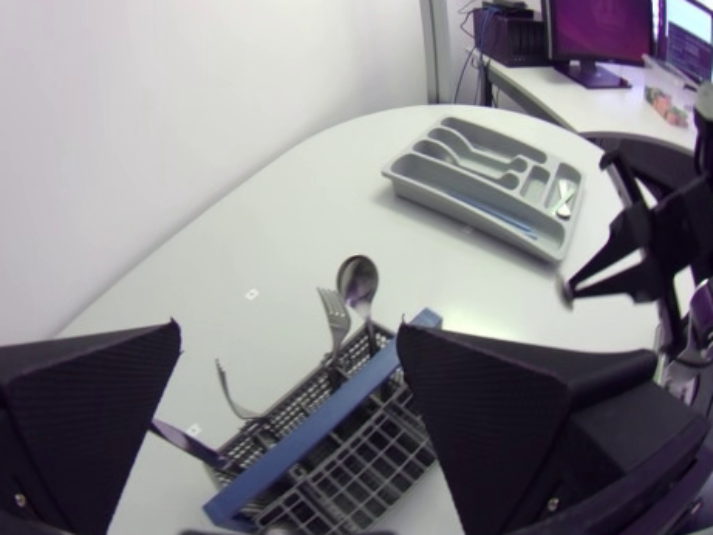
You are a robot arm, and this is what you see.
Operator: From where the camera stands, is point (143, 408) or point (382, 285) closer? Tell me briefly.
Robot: That would be point (143, 408).
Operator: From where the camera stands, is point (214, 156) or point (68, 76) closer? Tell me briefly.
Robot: That would be point (68, 76).
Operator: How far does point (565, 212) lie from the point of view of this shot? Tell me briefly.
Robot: Depth: 57.7 cm.
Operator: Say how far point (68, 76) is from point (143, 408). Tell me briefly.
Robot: That's roughly 59.9 cm.
